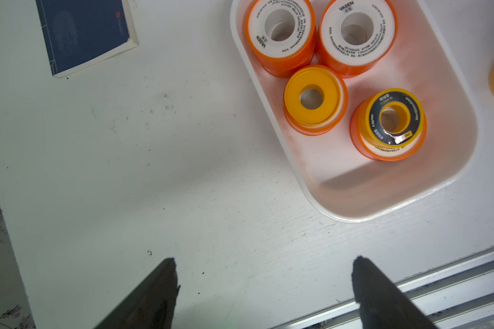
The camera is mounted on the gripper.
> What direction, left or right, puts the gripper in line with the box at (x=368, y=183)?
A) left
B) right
B) right
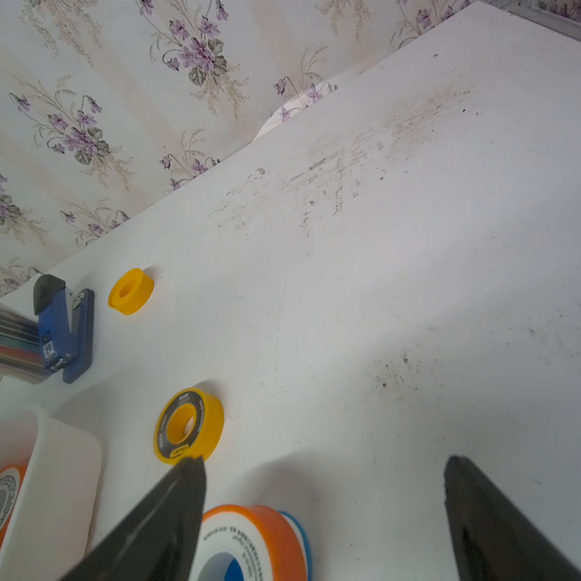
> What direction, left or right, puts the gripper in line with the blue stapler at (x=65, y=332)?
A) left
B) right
A) left
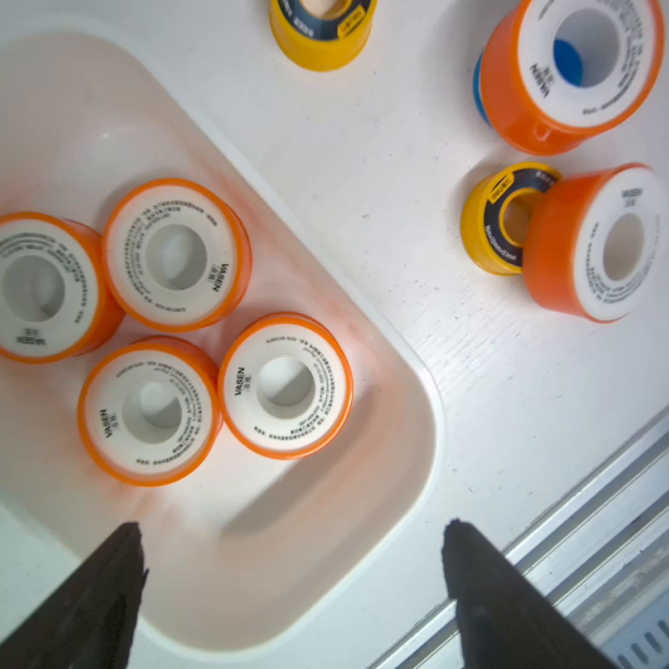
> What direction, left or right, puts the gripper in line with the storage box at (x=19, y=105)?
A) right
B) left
B) left
